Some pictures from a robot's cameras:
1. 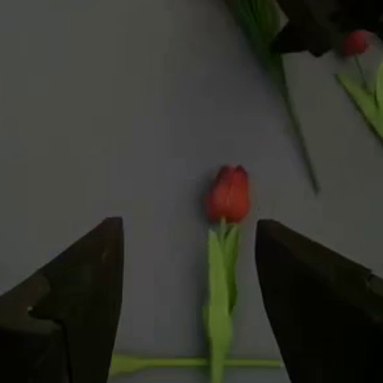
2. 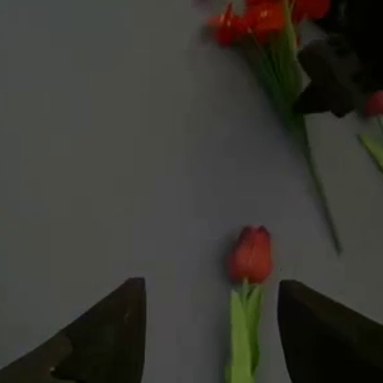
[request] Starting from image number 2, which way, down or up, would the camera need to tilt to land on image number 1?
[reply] Down
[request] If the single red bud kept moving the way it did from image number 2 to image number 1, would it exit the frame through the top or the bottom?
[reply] The top
